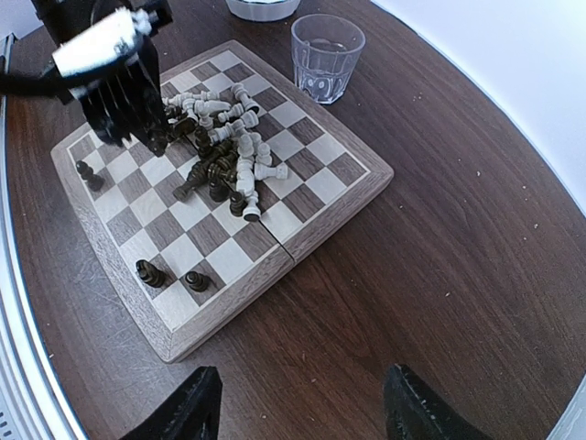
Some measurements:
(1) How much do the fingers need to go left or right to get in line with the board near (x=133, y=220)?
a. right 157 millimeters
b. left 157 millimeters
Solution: b. left 157 millimeters
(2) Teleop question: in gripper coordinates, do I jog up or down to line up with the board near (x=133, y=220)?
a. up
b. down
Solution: b. down
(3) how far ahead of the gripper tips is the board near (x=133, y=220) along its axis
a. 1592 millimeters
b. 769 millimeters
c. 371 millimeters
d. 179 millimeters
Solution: d. 179 millimeters
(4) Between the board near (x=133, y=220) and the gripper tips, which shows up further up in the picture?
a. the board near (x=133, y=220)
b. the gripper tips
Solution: a. the board near (x=133, y=220)
